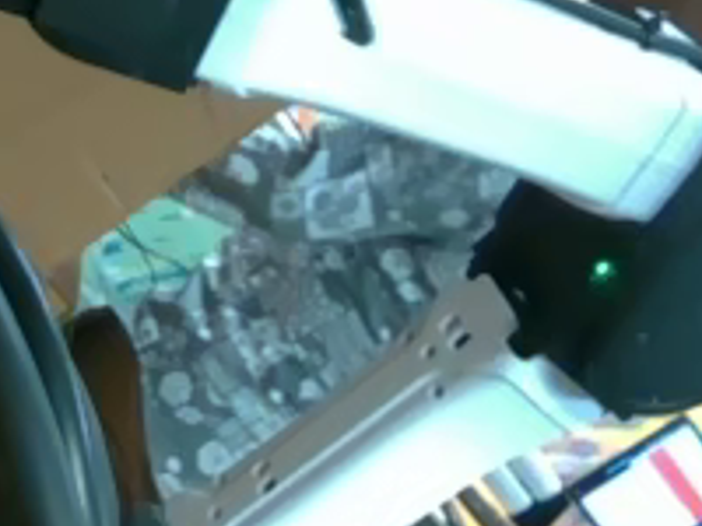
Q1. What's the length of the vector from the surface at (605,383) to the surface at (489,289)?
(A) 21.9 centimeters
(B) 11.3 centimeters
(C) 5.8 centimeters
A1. C

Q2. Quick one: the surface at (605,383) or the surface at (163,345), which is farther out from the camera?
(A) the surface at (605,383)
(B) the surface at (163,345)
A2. B

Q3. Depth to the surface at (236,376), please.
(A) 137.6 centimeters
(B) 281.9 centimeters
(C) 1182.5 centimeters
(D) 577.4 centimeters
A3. B

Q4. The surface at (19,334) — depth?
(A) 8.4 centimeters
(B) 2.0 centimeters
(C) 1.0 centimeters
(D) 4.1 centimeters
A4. A

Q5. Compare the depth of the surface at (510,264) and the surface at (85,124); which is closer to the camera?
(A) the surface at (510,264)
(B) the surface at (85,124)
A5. A

